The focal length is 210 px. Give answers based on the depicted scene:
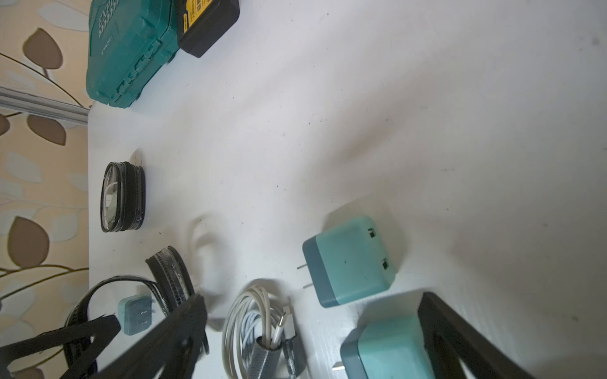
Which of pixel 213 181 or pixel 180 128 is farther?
pixel 180 128

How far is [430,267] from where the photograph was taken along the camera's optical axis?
126 millimetres

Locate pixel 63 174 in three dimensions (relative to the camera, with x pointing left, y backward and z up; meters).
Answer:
(0.656, -0.567, 0.027)

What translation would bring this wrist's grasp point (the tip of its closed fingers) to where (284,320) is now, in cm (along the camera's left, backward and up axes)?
(1.9, -7.0, -4.7)

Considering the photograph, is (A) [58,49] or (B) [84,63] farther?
(B) [84,63]

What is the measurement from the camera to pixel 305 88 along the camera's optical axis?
18.4 centimetres

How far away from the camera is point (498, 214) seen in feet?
0.36

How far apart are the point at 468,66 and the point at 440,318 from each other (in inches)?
4.94

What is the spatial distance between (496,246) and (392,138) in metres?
0.08

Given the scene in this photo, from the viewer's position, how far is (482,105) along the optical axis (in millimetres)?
117

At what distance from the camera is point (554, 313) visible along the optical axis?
0.10 meters

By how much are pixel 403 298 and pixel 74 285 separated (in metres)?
0.76

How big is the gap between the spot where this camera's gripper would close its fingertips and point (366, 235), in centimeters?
4.9

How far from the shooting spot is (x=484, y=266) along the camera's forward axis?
11.3 centimetres

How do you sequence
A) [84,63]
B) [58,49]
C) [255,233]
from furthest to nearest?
[84,63]
[58,49]
[255,233]

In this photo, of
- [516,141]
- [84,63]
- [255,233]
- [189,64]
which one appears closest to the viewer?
[516,141]

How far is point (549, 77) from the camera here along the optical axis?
4.07 inches

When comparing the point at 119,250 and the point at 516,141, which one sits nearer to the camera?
the point at 516,141

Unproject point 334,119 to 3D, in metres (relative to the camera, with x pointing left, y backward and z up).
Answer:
(-0.020, -0.167, 0.048)

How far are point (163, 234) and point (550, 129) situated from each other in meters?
0.40

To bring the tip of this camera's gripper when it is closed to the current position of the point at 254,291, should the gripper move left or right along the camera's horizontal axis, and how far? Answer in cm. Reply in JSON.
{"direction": "left", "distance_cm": 4.8}

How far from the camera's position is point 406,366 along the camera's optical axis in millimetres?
107

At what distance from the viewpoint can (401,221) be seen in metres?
0.14

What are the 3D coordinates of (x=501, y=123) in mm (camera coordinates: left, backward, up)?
(-102, -112, 31)

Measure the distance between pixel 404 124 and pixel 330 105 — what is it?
5.9cm

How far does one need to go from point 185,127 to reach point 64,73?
49.4 centimetres

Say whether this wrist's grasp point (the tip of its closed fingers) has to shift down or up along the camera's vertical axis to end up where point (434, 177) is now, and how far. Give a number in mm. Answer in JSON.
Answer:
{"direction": "up", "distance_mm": 55}
